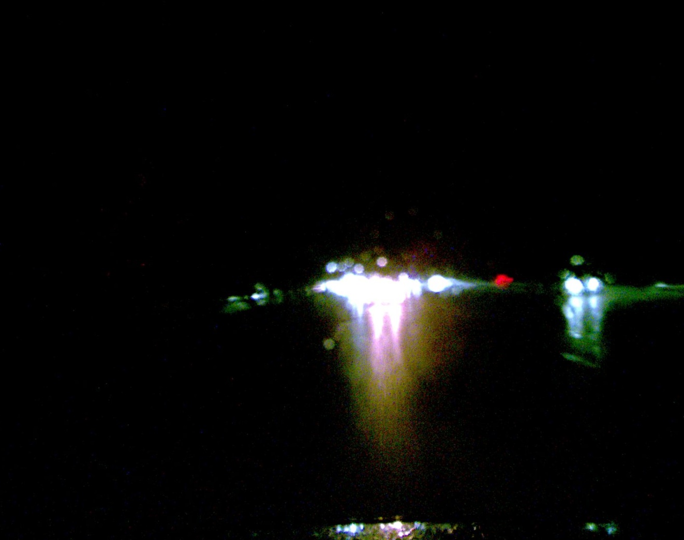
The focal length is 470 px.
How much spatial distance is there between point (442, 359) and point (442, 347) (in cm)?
141

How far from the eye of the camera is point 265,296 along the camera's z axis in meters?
32.0

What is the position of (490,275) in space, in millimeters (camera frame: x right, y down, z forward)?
(892, 30, 2765)

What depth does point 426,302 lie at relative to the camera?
28.6 m

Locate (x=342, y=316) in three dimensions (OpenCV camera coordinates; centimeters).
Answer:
(2, 219, 2216)

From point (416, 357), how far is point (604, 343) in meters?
4.19

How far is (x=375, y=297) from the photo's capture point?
105 ft

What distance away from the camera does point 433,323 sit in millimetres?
16185

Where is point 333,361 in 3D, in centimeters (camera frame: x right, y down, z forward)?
(-18, 192, 995)

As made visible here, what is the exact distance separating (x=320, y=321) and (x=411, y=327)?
5.82 metres

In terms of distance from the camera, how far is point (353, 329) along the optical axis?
52.7ft

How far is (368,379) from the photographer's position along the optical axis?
26.1 ft

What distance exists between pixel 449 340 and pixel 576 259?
9279mm

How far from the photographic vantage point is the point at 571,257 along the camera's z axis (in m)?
2.66

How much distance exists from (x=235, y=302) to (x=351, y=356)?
563 inches

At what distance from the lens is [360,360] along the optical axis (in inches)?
387

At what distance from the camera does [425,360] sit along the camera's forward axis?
9.21 meters
